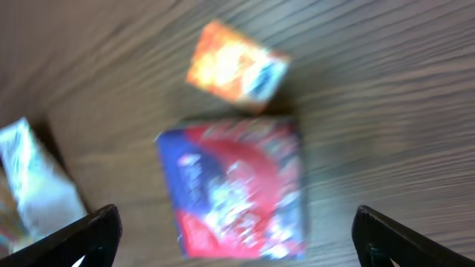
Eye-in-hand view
Which gripper-frame move puts the fingers right at the orange box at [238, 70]? Answer: right by 2 mm, up by 34 mm and forward by 140 mm
Along the approach axis only, how far from the fingertips to the packet at [230, 158]? Answer: 92 mm
Within 14 mm, is the end effector aimed at the packet at [230, 158]? Reply YES or NO. Answer: NO
